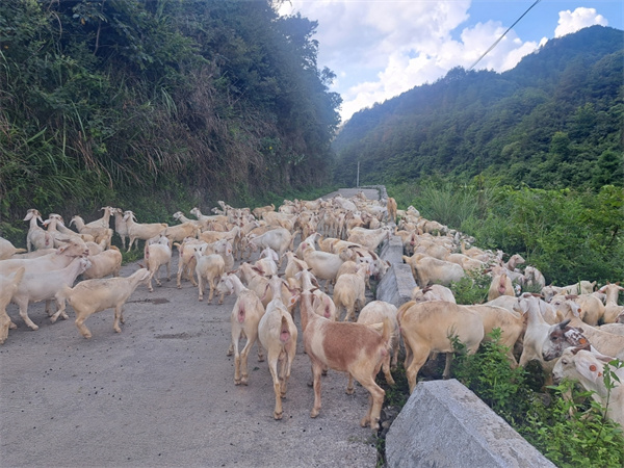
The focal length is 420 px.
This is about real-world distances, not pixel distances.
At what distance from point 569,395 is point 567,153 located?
914 inches

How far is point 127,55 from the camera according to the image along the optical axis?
1156cm

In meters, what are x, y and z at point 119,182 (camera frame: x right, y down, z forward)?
(-5.15, -1.37, 11.25)

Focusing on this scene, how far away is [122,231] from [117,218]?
13.8 inches

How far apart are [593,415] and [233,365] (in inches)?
141

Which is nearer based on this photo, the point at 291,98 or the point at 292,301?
the point at 292,301

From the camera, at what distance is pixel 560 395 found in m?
3.75

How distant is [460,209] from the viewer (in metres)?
15.4

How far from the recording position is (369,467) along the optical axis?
3.32m

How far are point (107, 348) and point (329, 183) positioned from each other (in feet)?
128

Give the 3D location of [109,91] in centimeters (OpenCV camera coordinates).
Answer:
(-528, -373, 1099)

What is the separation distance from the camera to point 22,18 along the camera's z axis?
9117mm

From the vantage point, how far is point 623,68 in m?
25.1

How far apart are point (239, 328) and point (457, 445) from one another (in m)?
2.73

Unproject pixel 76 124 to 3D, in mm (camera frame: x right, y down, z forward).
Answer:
(-5548, -2584, 9922)

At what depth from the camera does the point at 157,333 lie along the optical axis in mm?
5906

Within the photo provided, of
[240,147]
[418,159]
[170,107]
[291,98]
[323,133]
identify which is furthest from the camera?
[418,159]

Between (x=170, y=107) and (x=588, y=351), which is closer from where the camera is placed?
(x=588, y=351)

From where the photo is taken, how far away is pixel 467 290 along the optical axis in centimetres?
638

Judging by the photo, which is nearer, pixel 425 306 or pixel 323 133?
pixel 425 306

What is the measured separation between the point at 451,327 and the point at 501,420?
1.48 meters

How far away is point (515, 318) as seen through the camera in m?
4.71

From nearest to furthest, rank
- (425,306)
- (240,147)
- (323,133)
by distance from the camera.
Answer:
(425,306) → (240,147) → (323,133)
